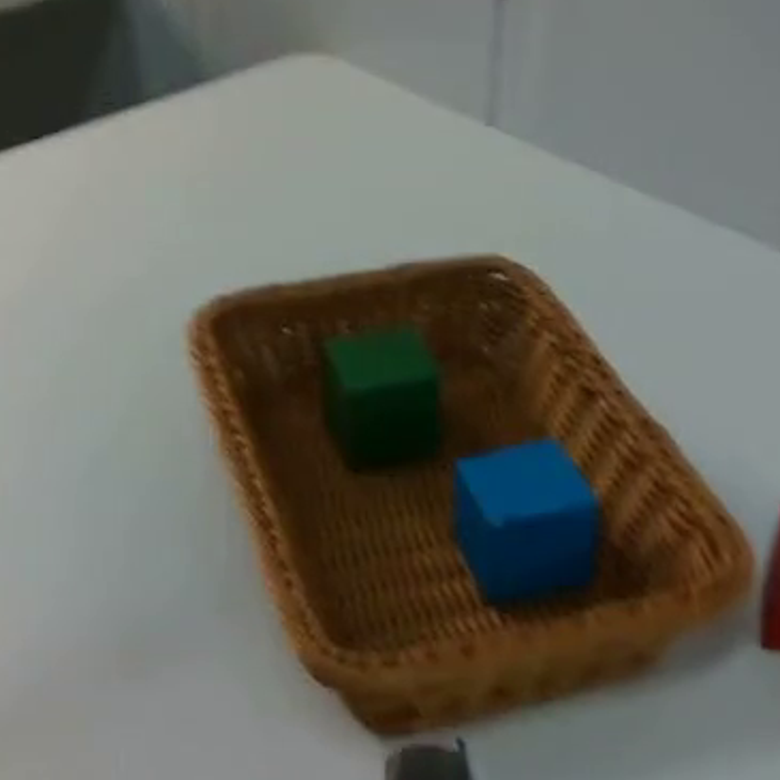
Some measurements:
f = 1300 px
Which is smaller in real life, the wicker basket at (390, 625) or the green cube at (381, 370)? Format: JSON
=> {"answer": "green cube"}
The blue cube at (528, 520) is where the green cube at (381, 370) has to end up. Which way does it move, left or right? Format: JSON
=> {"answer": "right"}
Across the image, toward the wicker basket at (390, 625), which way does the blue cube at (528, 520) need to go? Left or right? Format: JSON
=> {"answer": "left"}
